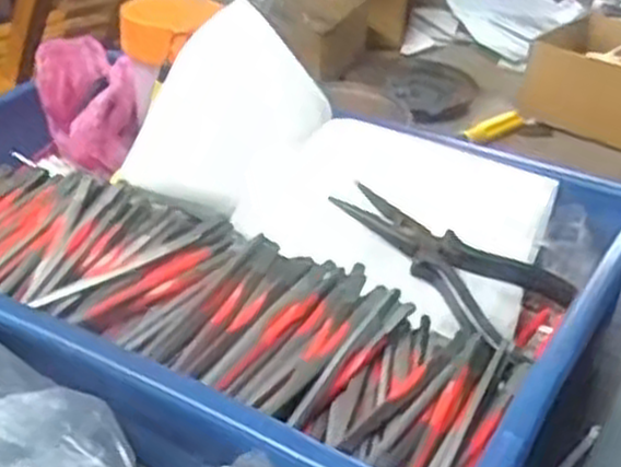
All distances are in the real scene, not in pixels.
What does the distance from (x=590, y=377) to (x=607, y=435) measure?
0.040 m

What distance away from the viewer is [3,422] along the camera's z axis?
325mm

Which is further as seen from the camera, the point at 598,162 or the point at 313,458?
the point at 598,162

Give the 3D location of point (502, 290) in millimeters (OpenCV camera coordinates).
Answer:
(109, 32, 494)

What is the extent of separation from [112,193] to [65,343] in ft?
0.439

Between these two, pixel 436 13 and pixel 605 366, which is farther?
pixel 436 13

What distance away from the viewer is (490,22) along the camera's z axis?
0.879 meters

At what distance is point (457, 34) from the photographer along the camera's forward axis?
33.69 inches

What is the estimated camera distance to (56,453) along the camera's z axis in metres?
0.331

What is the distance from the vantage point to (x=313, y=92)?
0.541m

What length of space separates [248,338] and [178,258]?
66 millimetres

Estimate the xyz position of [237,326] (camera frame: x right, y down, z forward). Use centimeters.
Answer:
(-3.4, 4.4, 41.8)

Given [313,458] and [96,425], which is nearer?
[313,458]

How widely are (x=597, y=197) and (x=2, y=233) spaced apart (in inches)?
13.33

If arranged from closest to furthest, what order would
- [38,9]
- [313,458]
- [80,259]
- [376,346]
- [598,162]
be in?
[313,458] → [376,346] → [80,259] → [598,162] → [38,9]

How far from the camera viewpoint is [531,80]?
0.690 m

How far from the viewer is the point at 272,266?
447mm

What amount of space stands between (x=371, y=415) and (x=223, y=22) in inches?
10.32

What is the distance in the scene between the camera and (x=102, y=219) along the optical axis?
0.472 metres

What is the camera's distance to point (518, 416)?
0.344 m

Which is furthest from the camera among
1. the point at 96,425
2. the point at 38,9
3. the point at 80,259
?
the point at 38,9

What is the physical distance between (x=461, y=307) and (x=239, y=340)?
4.96 inches

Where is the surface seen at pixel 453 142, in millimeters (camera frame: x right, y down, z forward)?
(88, -56, 536)
